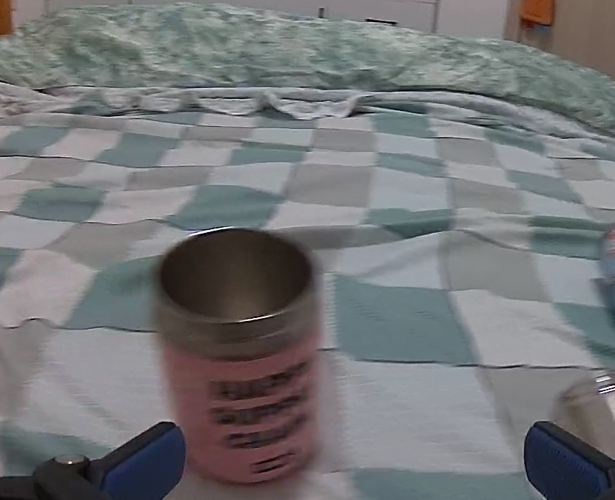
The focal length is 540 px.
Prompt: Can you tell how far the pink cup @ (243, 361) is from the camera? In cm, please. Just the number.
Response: 21.5

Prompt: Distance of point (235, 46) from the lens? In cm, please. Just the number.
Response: 112.9

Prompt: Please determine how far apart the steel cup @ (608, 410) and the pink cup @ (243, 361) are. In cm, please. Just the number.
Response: 19.8

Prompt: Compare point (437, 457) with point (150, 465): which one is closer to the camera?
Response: point (150, 465)

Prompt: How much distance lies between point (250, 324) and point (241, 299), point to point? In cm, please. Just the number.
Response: 6.9

